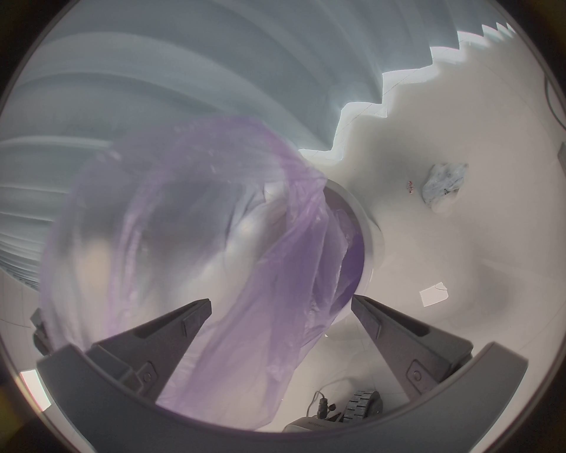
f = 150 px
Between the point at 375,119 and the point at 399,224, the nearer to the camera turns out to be the point at 399,224.
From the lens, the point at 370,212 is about 14 inches away.
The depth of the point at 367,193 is 15 inches.
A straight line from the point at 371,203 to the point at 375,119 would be 10 inches long.
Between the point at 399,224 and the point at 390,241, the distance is 2 inches.
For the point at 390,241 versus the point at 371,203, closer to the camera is the point at 390,241.
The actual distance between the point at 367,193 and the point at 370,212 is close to 2 inches.
